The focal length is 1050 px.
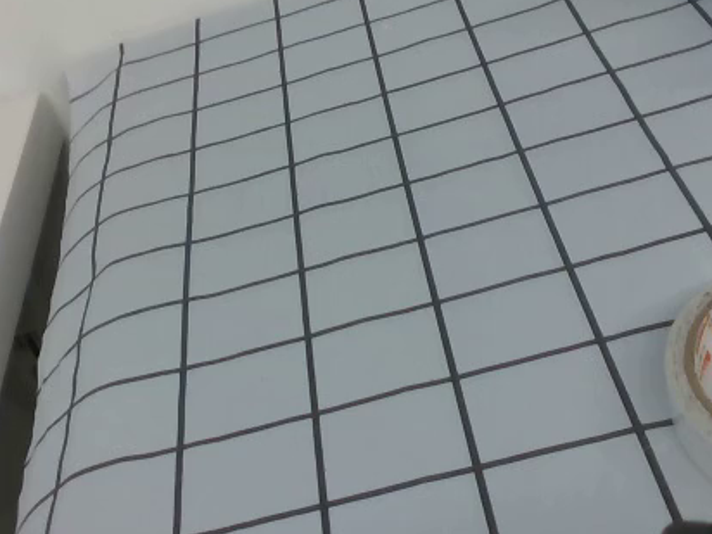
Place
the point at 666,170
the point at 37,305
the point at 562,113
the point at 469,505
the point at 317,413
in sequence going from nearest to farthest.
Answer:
the point at 469,505 < the point at 317,413 < the point at 666,170 < the point at 562,113 < the point at 37,305

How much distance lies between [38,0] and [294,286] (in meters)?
0.321

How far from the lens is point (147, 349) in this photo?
402 millimetres

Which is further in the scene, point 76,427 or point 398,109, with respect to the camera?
point 398,109

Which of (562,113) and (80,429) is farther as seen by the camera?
(562,113)

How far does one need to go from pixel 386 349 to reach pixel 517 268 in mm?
58

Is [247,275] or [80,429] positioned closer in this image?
[80,429]

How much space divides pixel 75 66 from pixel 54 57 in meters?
0.020

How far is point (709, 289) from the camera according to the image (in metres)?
0.332

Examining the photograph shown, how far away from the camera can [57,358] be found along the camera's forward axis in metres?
0.422

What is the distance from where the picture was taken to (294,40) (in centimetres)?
58.6

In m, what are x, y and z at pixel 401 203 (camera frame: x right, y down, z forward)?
(0.019, -0.026, 0.436)

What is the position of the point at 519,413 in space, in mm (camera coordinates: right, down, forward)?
(51, 46, 327)

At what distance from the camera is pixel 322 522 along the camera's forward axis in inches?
12.28

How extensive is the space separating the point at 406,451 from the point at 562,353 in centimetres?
6.2

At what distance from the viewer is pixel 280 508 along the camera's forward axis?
1.050 feet

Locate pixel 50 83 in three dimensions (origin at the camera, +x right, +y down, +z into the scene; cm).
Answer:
(-19.0, -11.4, 66.3)

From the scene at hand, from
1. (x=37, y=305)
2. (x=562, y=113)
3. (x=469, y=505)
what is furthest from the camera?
(x=37, y=305)

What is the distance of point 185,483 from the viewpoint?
1.116 ft

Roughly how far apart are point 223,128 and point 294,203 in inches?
3.58

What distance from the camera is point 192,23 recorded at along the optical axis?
0.645m

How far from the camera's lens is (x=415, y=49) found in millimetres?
540

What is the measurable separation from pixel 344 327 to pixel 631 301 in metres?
0.101
